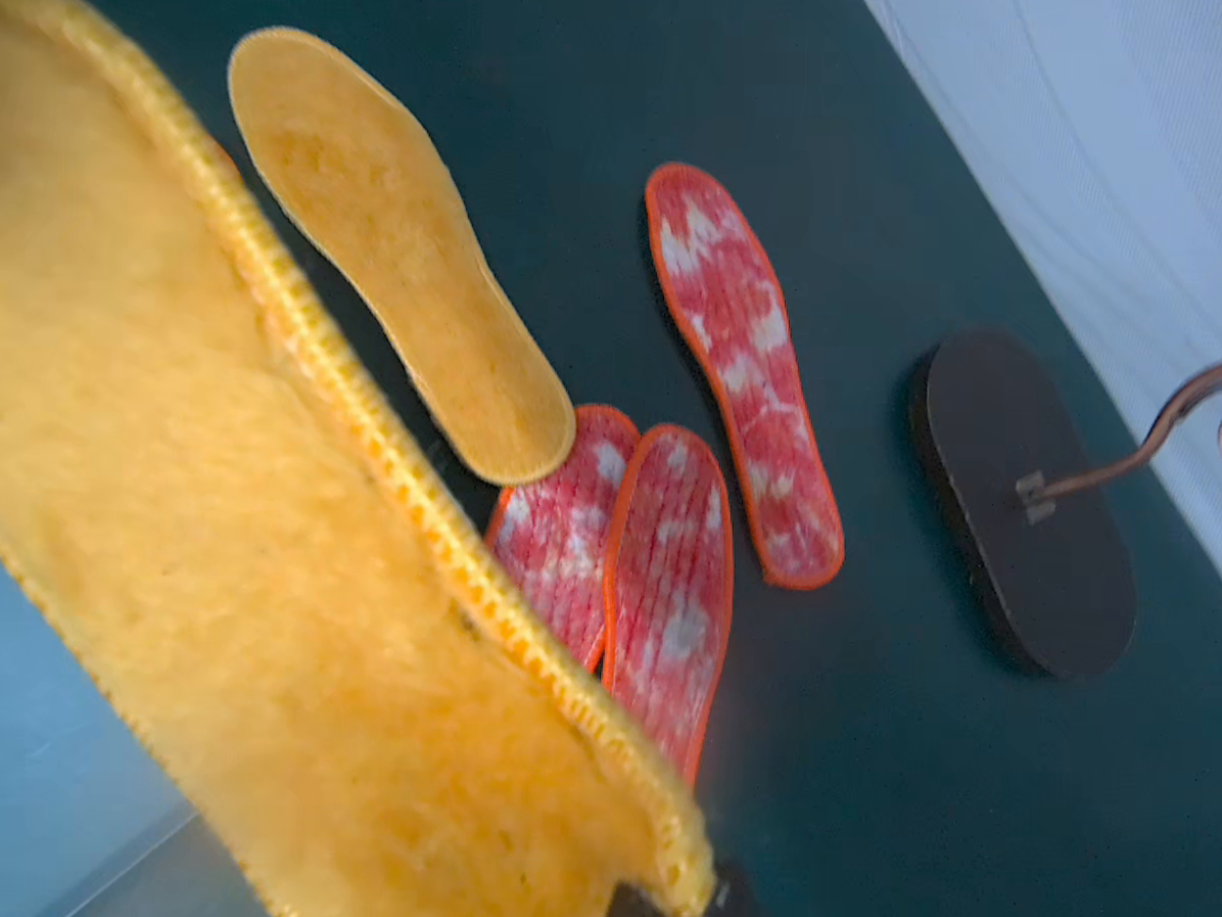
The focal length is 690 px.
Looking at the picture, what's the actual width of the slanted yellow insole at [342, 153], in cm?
6.9 centimeters.
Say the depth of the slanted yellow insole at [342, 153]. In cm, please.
34.4 centimeters.
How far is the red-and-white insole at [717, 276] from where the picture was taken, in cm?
40.8 centimeters.
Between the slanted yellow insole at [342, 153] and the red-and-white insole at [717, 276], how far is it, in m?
0.206 meters.
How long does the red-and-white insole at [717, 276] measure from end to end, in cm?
25.0 centimeters.
